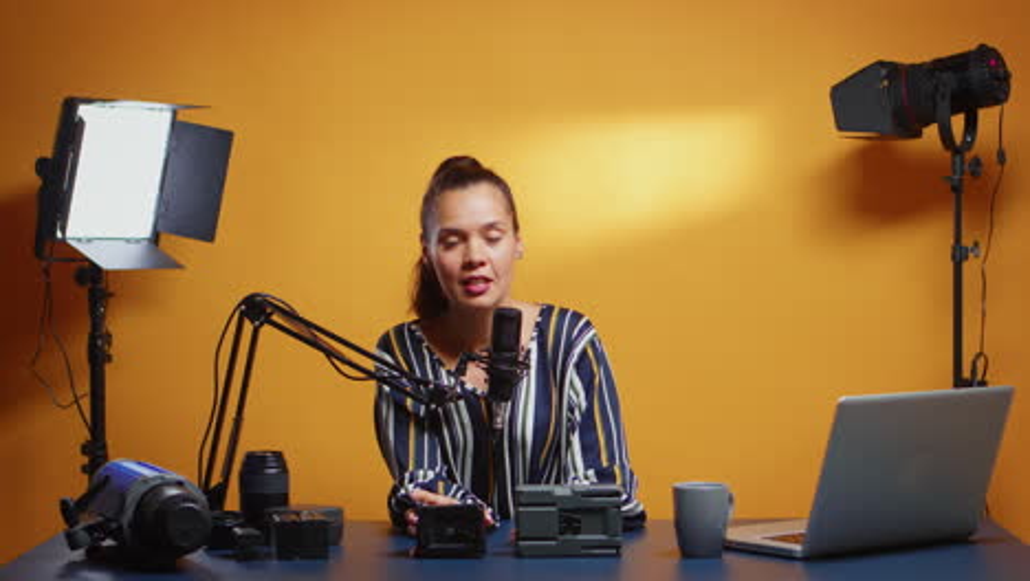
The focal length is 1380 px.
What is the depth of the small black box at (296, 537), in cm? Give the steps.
Edges: (270, 533), (330, 533)
Real span parallel to the image plane ≈ 8.6 cm
Span in pixels = 330 - 270 = 60 px
Depth = focal length × real span / span in pixels = 1380 × 8.6 / 60 = 197.8 cm
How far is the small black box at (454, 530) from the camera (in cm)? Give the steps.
Edges: (415, 530), (486, 530)
Real span parallel to the image plane ≈ 10.2 cm
Span in pixels = 486 - 415 = 71 px
Depth = focal length × real span / span in pixels = 1380 × 10.2 / 71 = 198.3 cm
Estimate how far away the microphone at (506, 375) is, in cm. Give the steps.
Edges: (502, 307), (502, 429)
Real span parallel to the image plane ≈ 17.4 cm
Span in pixels = 429 - 307 = 122 px
Depth = focal length × real span / span in pixels = 1380 × 17.4 / 122 = 196.8 cm
